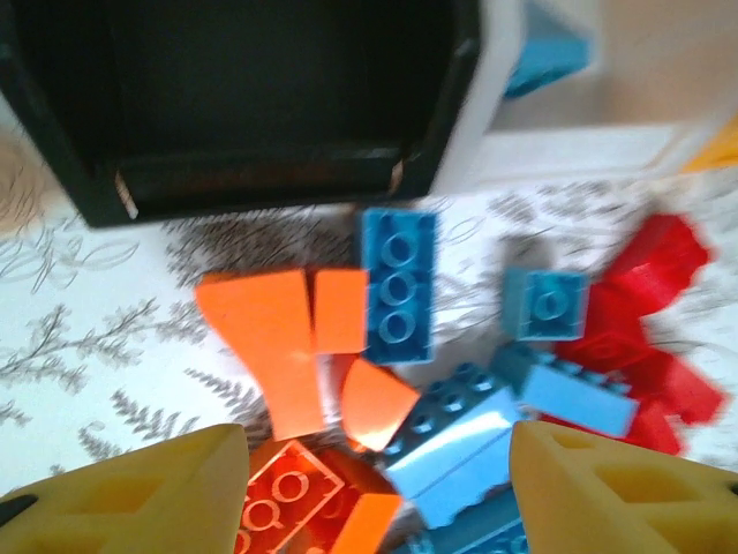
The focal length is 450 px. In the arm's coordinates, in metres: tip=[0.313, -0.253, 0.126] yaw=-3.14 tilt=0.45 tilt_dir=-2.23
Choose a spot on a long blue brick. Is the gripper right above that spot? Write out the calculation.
Long blue brick: pixel (399, 285)
Where the gripper would land: (319, 350)
Offset right in the picture ≈ 0.036 m
Offset up in the picture ≈ 0.022 m
Picture right, in the arm's axes = (cos(yaw), sin(yaw)) = (cos(-3.14), sin(-3.14)) = (-1.000, -0.002)
Picture up, in the arm's axes = (-sin(yaw), cos(yaw)) = (0.002, -1.000)
Move = offset right × picture right + offset up × picture up = 0.036 × (-1.000, -0.002) + 0.022 × (0.002, -1.000) = (-0.036, -0.022) m
Goal = tip + move = (0.313, -0.253) + (-0.036, -0.022) = (0.277, -0.275) m
Distance to move = √((-0.036)² + (-0.022)²) = 0.042 m
Lined up (within 0.02 m)? 0.042 ≥ 0.02, so no
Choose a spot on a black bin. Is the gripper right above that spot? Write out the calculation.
Black bin: pixel (254, 192)
Where the gripper would land: (319, 350)
Offset right in the picture ≈ -0.021 m
Offset up in the picture ≈ 0.058 m
Picture right, in the arm's axes = (cos(yaw), sin(yaw)) = (cos(-3.14), sin(-3.14)) = (-1.000, -0.002)
Picture up, in the arm's axes = (-sin(yaw), cos(yaw)) = (0.002, -1.000)
Move = offset right × picture right + offset up × picture up = -0.021 × (-1.000, -0.002) + 0.058 × (0.002, -1.000) = (0.021, -0.058) m
Goal = tip + move = (0.313, -0.253) + (0.021, -0.058) = (0.334, -0.311) m
Distance to move = √(0.021² + (-0.058)²) = 0.062 m
Lined up (within 0.02 m)? 0.062 ≥ 0.02, so no
